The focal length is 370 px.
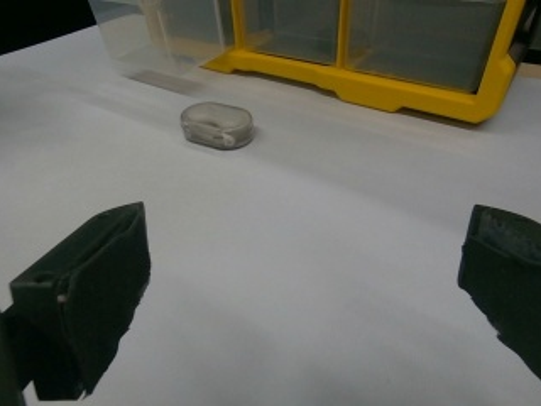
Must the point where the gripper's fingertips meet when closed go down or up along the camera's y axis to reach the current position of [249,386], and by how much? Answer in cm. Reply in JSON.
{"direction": "down", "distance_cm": 7.1}

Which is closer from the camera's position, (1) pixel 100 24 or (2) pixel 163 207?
(2) pixel 163 207

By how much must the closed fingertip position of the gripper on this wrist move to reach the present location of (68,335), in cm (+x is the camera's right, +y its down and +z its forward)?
(-4.1, 1.6, -5.2)

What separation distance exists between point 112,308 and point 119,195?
0.203 metres

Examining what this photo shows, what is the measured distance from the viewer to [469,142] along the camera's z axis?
11.11 inches

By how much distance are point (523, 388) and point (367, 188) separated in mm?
136

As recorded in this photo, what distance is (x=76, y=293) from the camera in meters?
0.061

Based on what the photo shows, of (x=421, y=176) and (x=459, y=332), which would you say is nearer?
(x=459, y=332)

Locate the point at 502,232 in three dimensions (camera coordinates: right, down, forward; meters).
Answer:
(0.048, 0.006, 0.077)

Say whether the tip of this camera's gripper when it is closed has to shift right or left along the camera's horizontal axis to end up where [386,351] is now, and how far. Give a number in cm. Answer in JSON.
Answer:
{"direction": "right", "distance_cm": 4.4}

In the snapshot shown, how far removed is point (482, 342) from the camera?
0.534 feet

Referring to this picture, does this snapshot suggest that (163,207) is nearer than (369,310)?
No

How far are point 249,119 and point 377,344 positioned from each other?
0.195 metres

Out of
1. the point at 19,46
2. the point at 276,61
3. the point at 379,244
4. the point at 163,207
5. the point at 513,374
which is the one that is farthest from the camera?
the point at 19,46

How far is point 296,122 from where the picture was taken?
32.3 cm

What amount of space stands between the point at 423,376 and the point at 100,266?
0.466ft

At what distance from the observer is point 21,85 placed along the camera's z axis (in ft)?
1.419

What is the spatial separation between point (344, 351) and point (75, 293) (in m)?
0.132

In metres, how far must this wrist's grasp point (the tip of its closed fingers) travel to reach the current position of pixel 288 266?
0.094

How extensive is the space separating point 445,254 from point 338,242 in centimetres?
5.8

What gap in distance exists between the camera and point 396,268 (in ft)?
0.644

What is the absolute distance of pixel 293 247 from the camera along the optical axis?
21.2 centimetres

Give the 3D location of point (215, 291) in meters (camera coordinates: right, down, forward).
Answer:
(-0.029, 0.046, 0.192)

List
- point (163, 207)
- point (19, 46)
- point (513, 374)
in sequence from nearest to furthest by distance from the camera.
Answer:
point (513, 374)
point (163, 207)
point (19, 46)

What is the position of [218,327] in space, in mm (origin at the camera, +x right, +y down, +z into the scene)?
(-25, 60, 176)

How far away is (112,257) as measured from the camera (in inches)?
2.83

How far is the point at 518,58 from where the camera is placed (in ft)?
0.953
